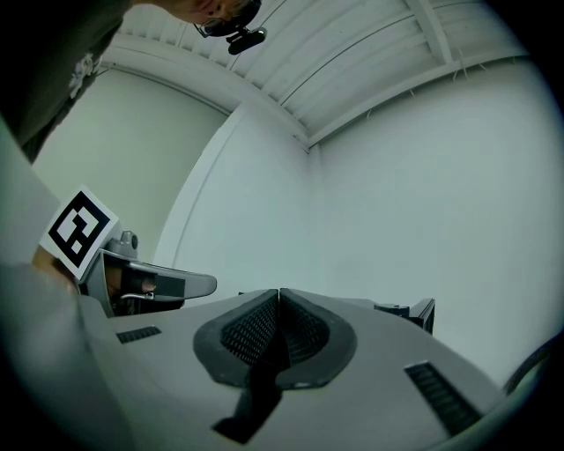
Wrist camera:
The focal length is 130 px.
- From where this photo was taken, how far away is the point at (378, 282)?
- 70.4 centimeters
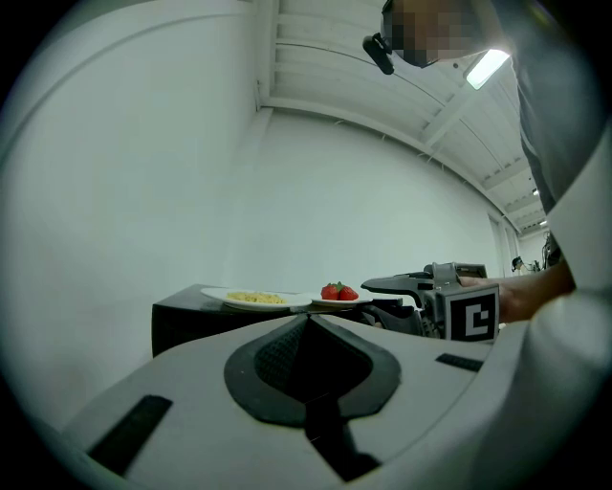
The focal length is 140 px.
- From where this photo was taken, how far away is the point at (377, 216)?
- 113.2 centimeters
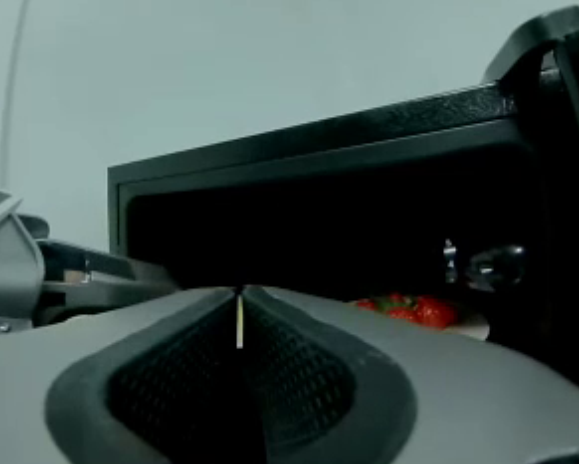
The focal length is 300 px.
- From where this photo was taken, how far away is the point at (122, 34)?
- 58.4 centimeters
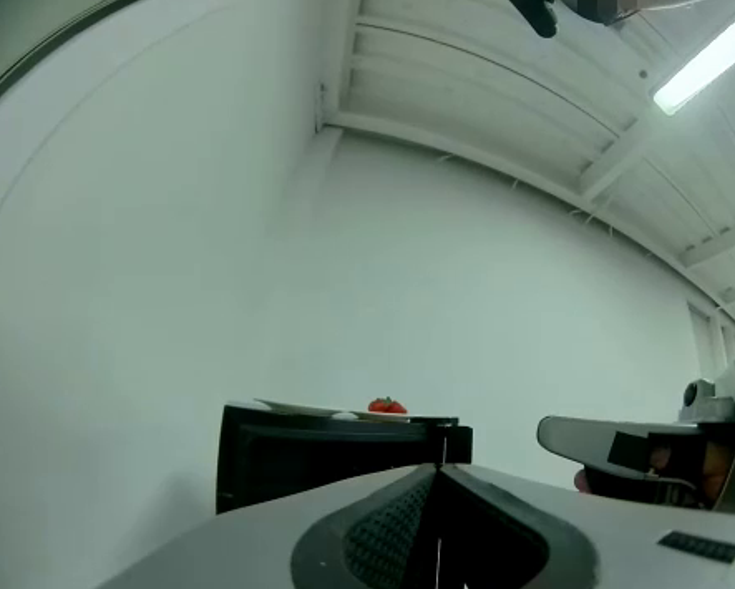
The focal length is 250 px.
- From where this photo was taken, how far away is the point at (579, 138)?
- 132.6 centimeters
